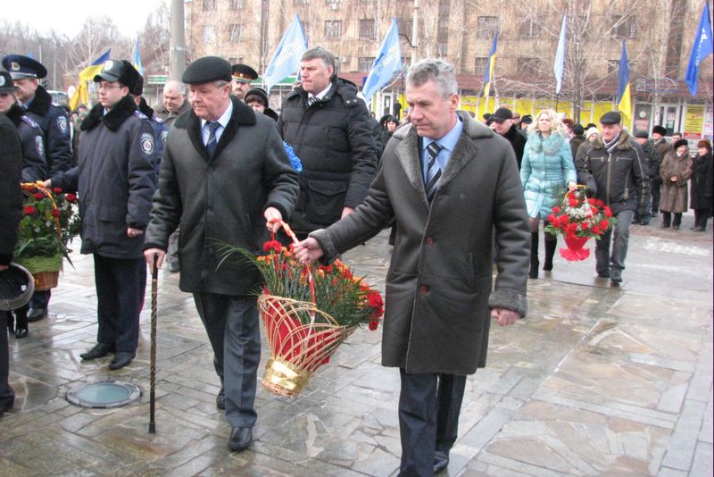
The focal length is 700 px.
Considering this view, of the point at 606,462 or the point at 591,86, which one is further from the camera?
the point at 591,86

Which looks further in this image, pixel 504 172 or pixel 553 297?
pixel 553 297

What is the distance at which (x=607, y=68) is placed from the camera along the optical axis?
40.3 m

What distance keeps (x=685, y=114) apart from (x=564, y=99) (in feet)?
25.1

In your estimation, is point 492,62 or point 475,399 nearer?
point 475,399

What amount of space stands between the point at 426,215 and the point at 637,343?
3.83 m

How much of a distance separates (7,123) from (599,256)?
731 centimetres

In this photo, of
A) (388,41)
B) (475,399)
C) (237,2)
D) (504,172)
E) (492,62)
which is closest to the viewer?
(504,172)

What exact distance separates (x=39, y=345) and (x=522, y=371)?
3849 millimetres

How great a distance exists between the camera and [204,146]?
4.07 metres

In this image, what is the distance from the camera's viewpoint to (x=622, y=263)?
884 cm

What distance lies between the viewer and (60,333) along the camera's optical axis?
6000mm

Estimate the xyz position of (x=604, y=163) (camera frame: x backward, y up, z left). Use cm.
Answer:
(-908, 97, -319)

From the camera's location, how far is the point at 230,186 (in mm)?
4023

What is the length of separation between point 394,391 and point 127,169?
2.50 m

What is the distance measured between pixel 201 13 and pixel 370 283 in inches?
1913

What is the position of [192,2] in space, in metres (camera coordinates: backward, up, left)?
(-52.91, 17.72, 12.36)

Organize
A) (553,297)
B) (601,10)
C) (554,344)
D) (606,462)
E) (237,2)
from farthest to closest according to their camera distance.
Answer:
(237,2)
(601,10)
(553,297)
(554,344)
(606,462)

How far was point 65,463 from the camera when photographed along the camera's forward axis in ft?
12.3

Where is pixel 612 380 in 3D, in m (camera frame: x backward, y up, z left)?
(-5.31, -1.07, -1.93)

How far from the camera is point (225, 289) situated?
4027mm

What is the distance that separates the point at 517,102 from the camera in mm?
42750

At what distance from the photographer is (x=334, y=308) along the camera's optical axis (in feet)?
11.3
